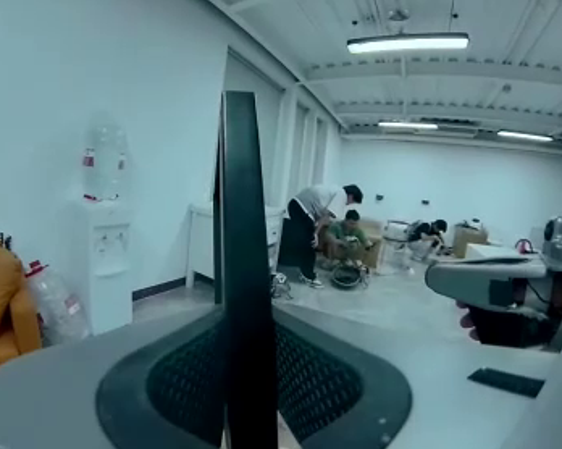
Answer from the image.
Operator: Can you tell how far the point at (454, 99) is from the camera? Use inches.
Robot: Roughly 145.9 in
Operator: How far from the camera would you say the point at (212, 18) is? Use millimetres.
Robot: Roughly 1842 mm
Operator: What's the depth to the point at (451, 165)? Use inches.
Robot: Roughly 202.0 in
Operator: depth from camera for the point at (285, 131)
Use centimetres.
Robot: Roughly 371.2 cm
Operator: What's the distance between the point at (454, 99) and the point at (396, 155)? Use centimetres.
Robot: Roughly 202.2 cm
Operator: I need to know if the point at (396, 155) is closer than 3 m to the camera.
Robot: No
